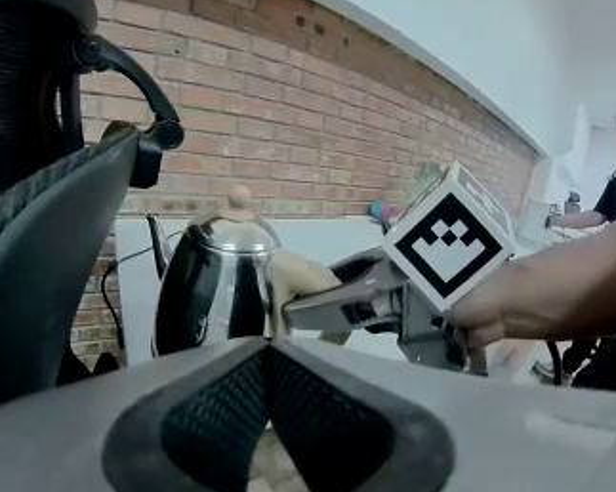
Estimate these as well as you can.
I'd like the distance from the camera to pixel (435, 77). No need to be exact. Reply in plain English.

Pixel (435, 77) sits about 1.18 m away.

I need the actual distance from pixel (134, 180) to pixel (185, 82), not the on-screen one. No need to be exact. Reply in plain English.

approx 0.56 m

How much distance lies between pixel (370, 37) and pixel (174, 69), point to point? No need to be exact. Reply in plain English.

My estimate is 0.73 m.

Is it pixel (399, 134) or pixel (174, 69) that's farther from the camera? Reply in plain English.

I think pixel (399, 134).

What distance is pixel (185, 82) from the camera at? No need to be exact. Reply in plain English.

Close to 0.59 m.

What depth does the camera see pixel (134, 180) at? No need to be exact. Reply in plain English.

Approximately 0.19 m.

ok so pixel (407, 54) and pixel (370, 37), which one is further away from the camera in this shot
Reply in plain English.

Farther: pixel (407, 54)

